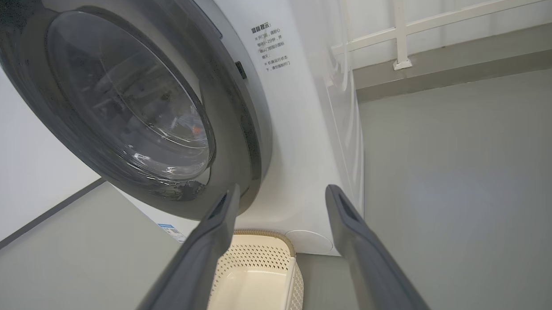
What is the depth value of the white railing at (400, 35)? 33.5 in
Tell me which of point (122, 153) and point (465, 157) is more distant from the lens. Point (465, 157)
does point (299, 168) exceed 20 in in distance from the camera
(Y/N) N
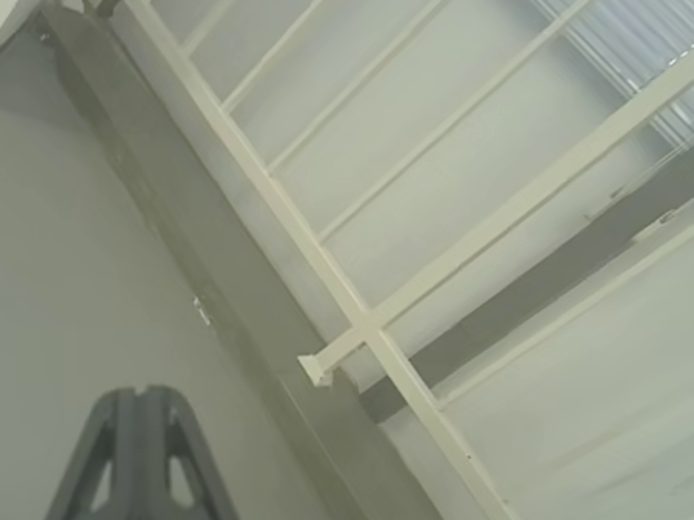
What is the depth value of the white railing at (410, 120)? 47.1 in
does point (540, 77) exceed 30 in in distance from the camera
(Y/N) Y
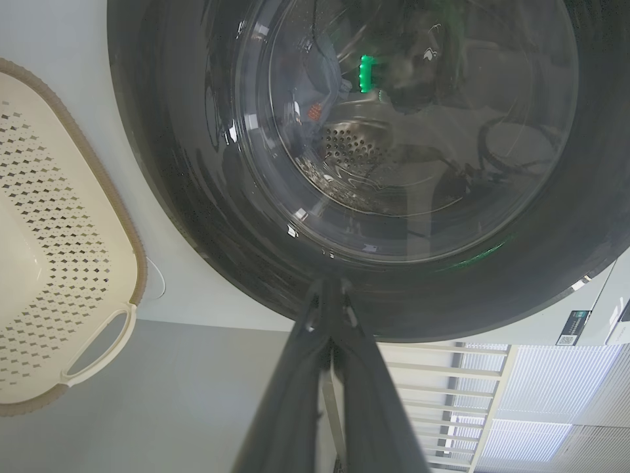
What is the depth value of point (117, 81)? 10.6 in
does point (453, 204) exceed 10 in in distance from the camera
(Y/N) Y
